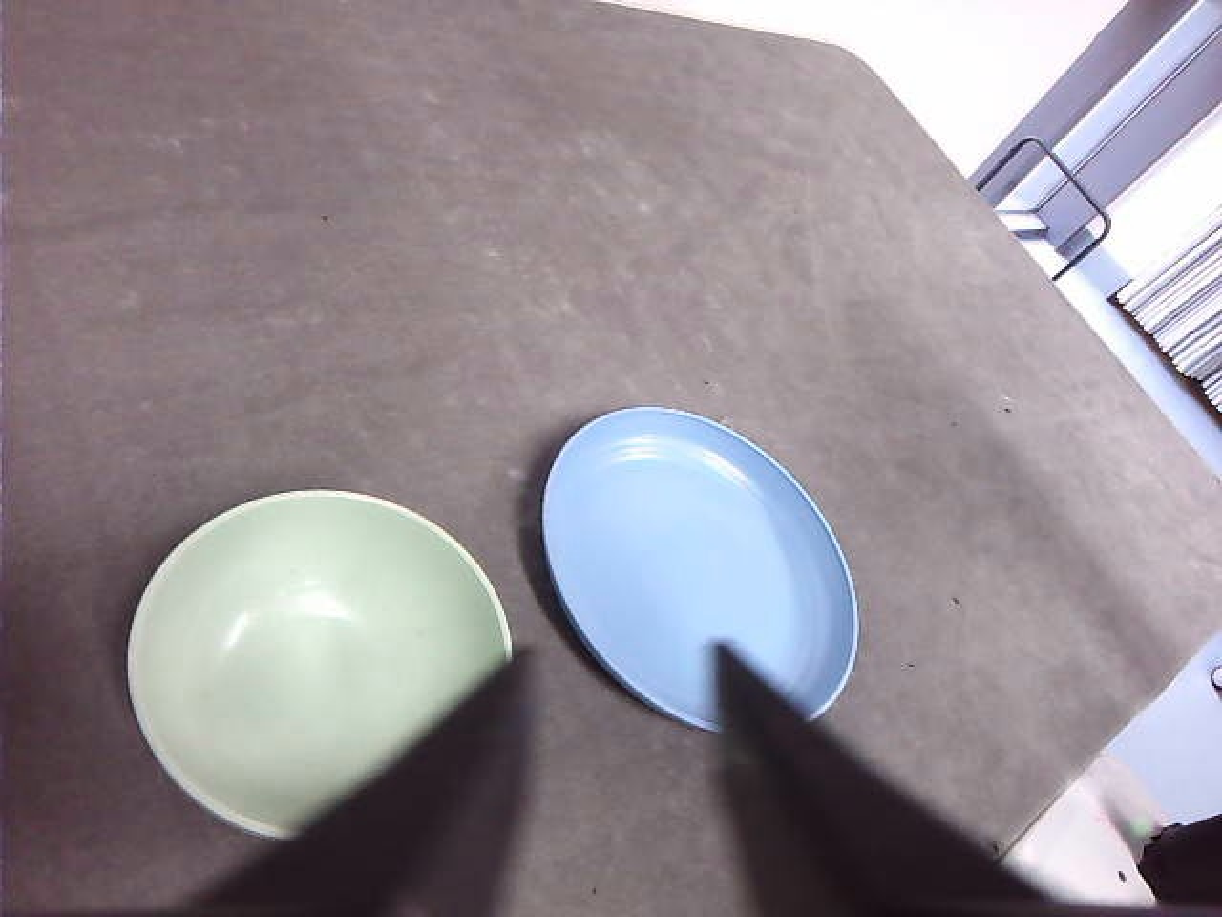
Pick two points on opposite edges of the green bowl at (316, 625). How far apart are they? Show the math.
Physical size ≈ 13.7 cm
Edge pixels: (159, 758), (434, 525)
Size in pixels = √((434 - 159)² + (758 - 525)²) = 360 px
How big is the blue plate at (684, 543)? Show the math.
Physical size ≈ 19.8 cm
Edge pixels: (568, 441), (830, 703)
Size in pixels = √((830 - 568)² + (703 - 441)²) = 371 px
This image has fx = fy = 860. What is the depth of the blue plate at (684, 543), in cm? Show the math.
Depth = focal length × physical size / size in pixels = 860 × 19.8 / 371 = 45.9 cm
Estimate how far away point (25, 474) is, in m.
0.360
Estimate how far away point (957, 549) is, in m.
0.631
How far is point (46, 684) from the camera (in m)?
0.323
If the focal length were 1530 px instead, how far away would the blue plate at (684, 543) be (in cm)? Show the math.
Depth = focal length × physical size / size in pixels = 1530 × 19.8 / 371 = 81.7 cm
